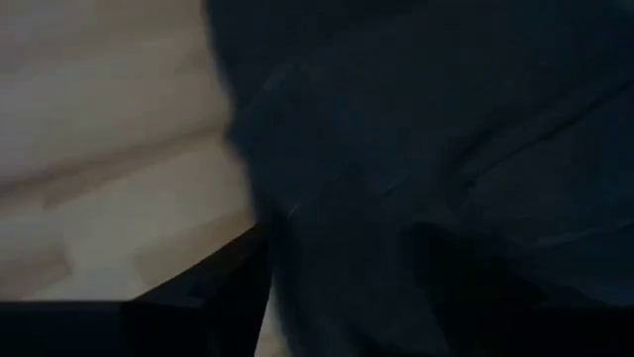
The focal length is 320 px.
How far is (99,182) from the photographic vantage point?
18.5 cm

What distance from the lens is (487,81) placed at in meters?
0.20

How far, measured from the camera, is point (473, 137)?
0.20 metres

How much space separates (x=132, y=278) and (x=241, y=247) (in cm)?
14.5

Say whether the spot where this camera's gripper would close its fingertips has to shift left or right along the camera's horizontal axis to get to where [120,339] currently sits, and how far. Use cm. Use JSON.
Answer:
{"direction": "left", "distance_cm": 3.3}

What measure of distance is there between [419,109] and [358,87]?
0.04 meters

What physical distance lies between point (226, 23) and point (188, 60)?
3.2cm

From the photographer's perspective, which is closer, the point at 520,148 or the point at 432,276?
the point at 432,276

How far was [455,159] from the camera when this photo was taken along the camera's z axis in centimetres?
20.3

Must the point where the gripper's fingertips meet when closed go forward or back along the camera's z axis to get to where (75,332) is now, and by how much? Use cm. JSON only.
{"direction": "back", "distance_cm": 7.4}

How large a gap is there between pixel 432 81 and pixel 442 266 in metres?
0.15

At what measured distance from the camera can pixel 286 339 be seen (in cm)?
20.2

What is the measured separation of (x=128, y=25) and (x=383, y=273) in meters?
0.21

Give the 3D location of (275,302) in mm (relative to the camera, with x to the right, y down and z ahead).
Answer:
(-28, 76, 201)

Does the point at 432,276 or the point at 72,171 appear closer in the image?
the point at 432,276

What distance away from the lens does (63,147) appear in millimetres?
181

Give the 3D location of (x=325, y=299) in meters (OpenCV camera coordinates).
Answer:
(0.004, 0.074, 0.201)

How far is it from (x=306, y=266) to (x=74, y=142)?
0.15 meters

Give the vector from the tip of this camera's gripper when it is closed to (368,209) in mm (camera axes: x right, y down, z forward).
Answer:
(20, -1, 92)

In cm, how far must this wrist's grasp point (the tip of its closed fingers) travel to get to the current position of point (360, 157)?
9.9

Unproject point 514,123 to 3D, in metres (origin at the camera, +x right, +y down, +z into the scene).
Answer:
(0.125, -0.037, 0.204)

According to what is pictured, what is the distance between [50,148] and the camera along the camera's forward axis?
180 millimetres

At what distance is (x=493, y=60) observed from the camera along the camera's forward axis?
0.671 ft

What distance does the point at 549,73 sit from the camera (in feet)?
0.67
